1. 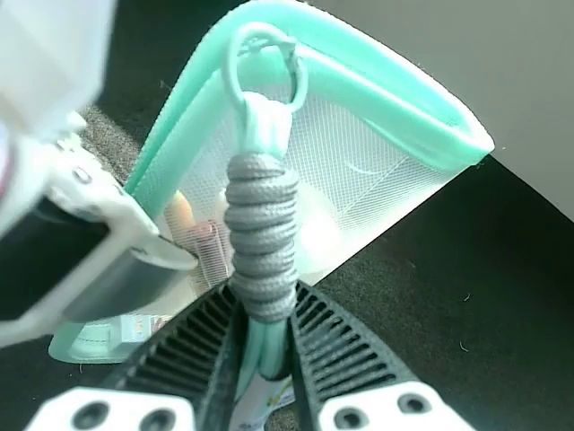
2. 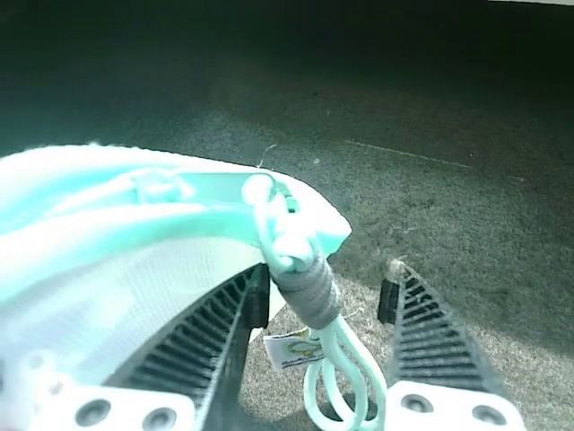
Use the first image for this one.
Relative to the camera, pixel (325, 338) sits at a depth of 10 cm.
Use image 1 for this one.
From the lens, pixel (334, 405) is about 8 cm away.
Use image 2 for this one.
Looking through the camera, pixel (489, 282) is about 23 cm away.
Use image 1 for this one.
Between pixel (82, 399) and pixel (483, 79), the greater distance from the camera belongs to pixel (483, 79).
